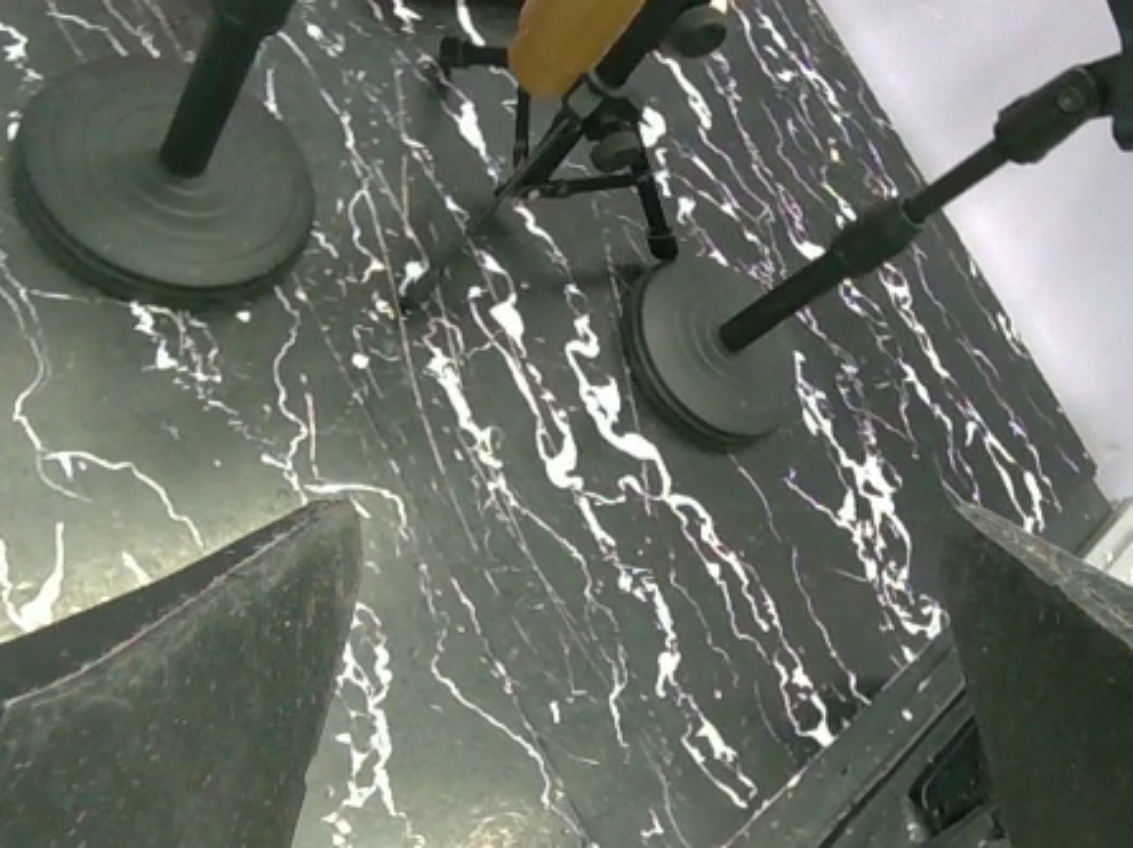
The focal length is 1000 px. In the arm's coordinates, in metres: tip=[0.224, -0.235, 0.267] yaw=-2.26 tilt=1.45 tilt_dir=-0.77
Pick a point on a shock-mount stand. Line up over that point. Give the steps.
Shock-mount stand: at (163, 189)
Spot straight below the gripper: (204, 784)
Error right in the image ~ -0.070 m
Error up in the image ~ 0.201 m
Image right, in the arm's axes = (cos(yaw), sin(yaw)) = (cos(-2.26), sin(-2.26)) = (-0.636, -0.772)
Image up, in the arm's axes = (-sin(yaw), cos(yaw)) = (0.772, -0.636)
Move = error right * image right + error up * image up = -0.070 * (-0.636, -0.772) + 0.201 * (0.772, -0.636) = (0.200, -0.074) m
New position = tip + move = (0.224, -0.235) + (0.200, -0.074) = (0.424, -0.309) m
Distance to move = sqrt(0.200**2 + (-0.074)**2) = 0.213 m
Lined up to begin with (within 0.02 m)? 0.213 >= 0.02, so no
